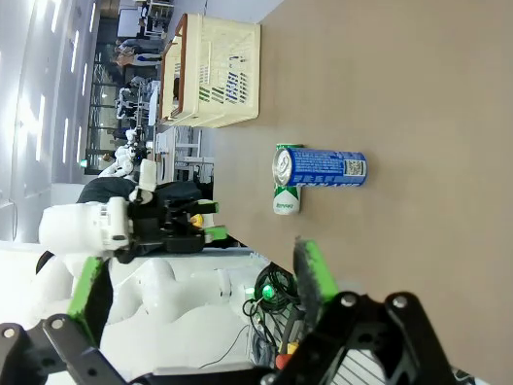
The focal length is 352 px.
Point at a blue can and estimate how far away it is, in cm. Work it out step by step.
Location: (322, 167)
Endpoints: (319, 150), (319, 186)
Size in the image = 186 - 150 = 36 px
Real size ≈ 4.9 cm
Distance = focal length * real size / size in the image = 352 * 4.9 / 36 = 47.9 cm
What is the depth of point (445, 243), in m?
0.33
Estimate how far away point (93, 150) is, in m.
4.88
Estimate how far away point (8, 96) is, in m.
3.12
